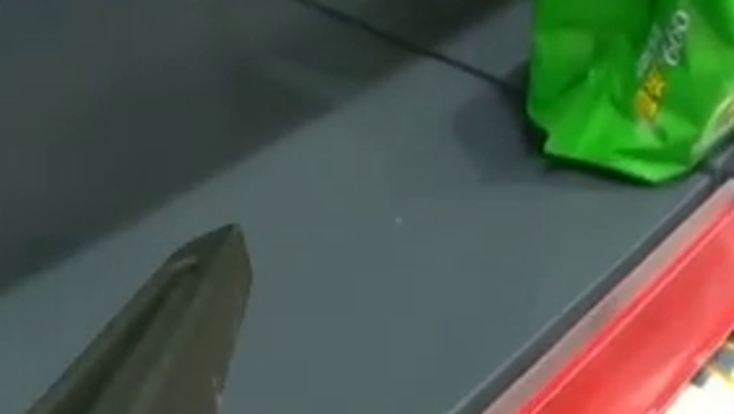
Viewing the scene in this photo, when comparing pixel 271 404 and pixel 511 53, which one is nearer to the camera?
pixel 271 404

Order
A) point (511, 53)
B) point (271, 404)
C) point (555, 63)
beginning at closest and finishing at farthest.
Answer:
point (271, 404)
point (555, 63)
point (511, 53)

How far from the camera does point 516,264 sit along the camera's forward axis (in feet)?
0.85

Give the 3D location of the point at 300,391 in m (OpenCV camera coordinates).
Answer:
(-0.017, 0.050, 0.233)

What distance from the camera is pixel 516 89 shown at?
340 mm

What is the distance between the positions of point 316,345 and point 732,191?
0.14m

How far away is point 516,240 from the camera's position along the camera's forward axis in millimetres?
269

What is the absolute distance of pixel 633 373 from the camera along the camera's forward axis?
247mm

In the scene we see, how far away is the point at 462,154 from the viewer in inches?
12.16

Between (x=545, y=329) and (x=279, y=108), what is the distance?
15.7 centimetres

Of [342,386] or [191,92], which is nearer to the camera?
[342,386]

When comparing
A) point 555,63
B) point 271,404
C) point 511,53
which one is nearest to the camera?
point 271,404

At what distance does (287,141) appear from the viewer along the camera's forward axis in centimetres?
33.0

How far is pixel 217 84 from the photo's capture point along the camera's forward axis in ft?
1.22

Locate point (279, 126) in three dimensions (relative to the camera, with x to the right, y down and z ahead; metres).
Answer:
(-0.031, -0.029, 0.339)

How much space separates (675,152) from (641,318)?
0.188 ft

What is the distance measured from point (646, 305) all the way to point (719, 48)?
0.08m

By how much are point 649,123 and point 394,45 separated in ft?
0.47

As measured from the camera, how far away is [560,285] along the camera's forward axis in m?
0.25

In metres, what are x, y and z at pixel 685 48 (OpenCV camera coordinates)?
(0.094, -0.047, 0.246)

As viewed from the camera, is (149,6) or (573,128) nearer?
(573,128)

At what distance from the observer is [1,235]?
0.30 meters

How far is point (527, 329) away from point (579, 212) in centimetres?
5.5
